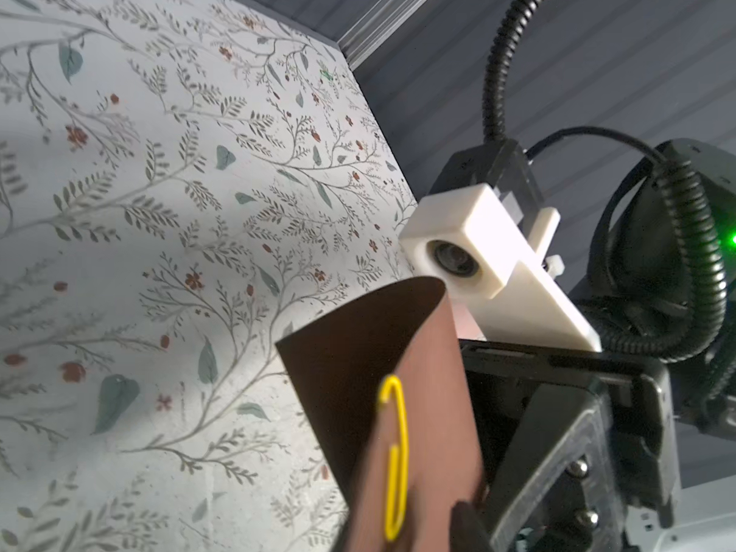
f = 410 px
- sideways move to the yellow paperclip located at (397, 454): left: 2 millimeters
